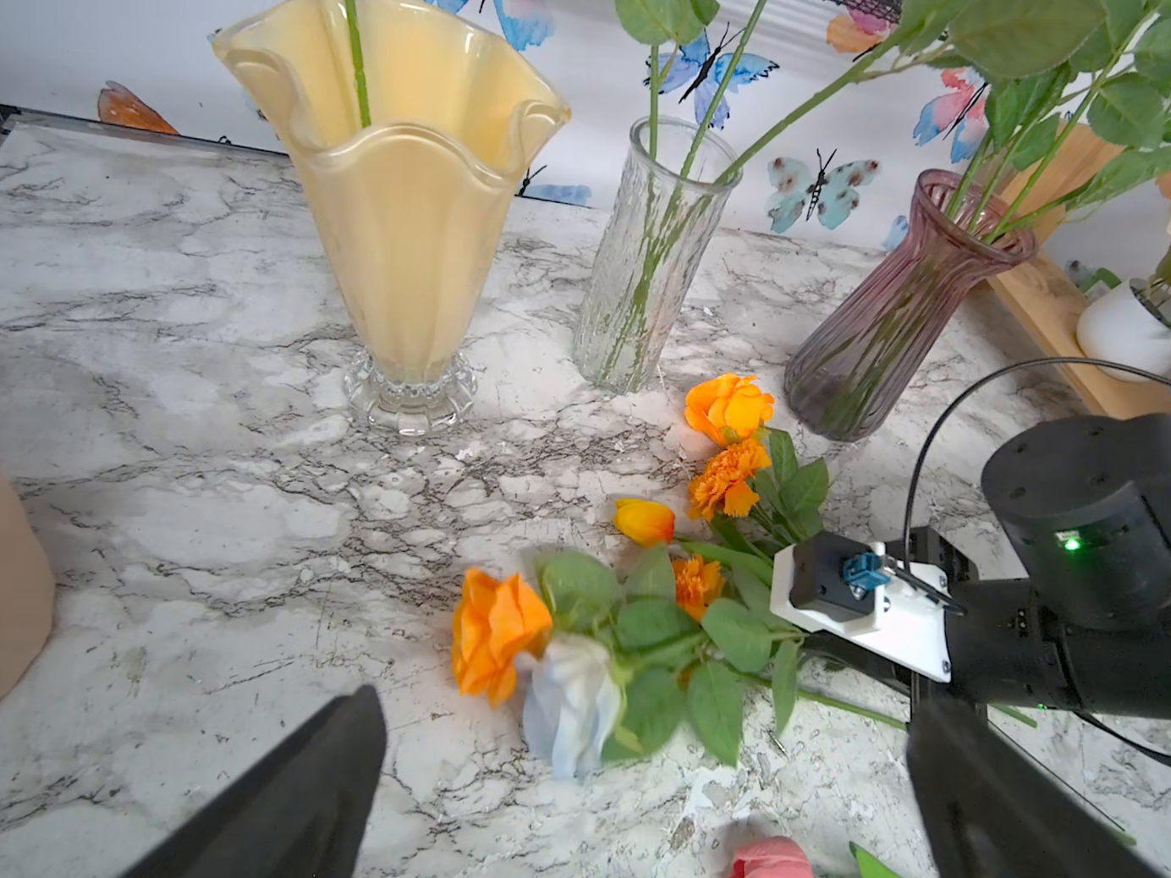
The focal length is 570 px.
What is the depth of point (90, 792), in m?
0.256
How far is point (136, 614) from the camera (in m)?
0.298
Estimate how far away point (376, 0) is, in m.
0.289
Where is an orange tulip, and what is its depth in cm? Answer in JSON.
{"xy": [642, 520], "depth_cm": 38.2}
